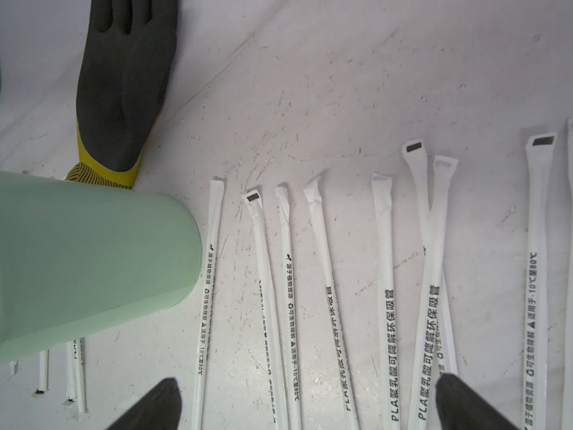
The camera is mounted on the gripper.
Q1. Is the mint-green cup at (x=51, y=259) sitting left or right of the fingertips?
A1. left

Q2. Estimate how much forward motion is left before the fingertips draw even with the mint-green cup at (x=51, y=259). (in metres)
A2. approx. 0.06 metres

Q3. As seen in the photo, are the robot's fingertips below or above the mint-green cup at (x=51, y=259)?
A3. below

